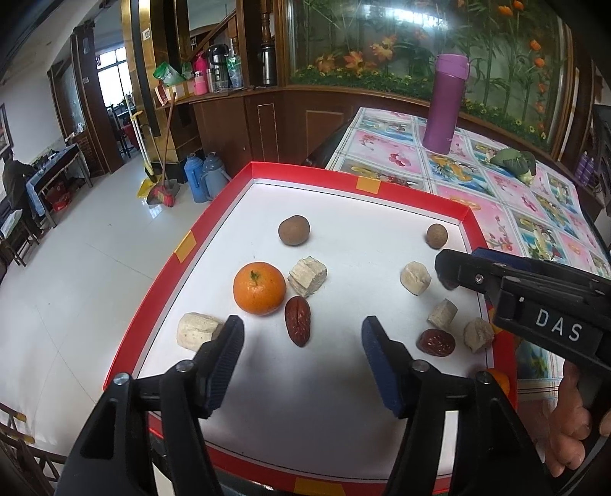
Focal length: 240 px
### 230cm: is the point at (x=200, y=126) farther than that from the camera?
Nope

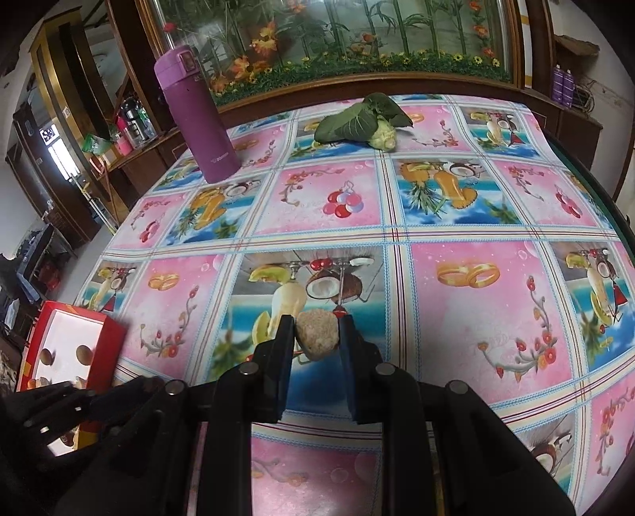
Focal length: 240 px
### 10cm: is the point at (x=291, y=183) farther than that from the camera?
Yep

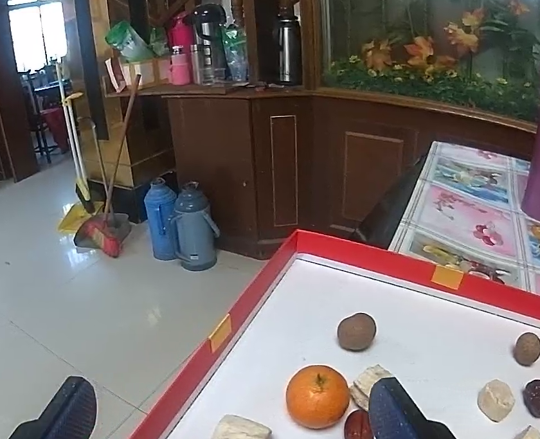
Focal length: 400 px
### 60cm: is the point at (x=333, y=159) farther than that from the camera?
Yep

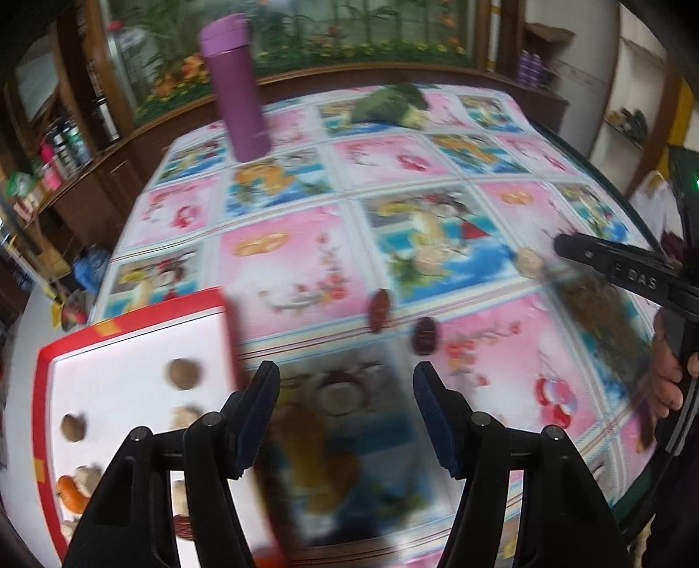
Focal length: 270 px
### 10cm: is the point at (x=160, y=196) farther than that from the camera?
Yep

